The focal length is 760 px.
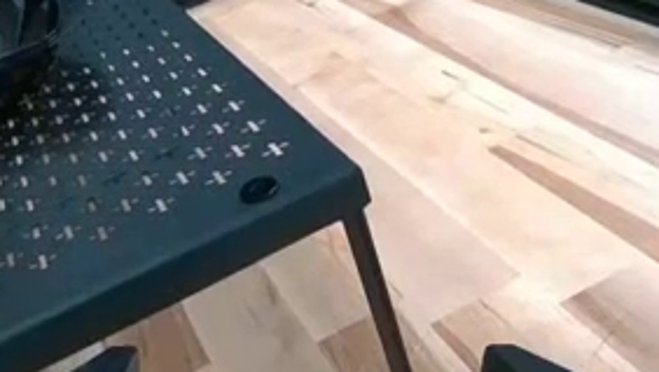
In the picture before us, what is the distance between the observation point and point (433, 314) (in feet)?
1.05

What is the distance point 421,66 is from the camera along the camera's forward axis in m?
0.51

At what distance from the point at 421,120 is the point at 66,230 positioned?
0.972ft

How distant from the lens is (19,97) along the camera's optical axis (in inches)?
10.31

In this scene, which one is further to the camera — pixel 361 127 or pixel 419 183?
pixel 361 127

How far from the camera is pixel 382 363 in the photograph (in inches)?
11.97

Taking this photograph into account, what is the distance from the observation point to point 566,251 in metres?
0.33

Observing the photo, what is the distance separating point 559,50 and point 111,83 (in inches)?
12.24

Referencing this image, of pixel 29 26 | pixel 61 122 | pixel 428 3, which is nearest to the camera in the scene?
pixel 61 122

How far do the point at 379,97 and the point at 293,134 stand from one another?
11.77 inches

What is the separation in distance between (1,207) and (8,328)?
5.4 cm

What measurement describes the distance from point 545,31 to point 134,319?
0.40m

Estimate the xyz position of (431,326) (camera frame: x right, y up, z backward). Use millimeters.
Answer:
(41, -58, -315)

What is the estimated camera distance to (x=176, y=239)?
0.557 feet

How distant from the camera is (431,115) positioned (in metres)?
0.45

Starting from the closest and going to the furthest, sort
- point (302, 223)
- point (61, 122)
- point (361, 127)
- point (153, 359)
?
point (302, 223)
point (61, 122)
point (153, 359)
point (361, 127)

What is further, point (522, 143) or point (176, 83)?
point (522, 143)

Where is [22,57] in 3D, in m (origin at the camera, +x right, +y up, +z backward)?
(-0.109, 0.046, -0.261)

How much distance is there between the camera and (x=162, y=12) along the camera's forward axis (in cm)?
29.1

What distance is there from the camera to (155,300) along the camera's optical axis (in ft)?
0.54

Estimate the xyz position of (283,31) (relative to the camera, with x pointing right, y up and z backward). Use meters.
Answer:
(-0.038, 0.122, -0.613)

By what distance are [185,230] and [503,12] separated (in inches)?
16.33

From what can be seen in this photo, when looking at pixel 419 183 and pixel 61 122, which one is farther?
pixel 419 183
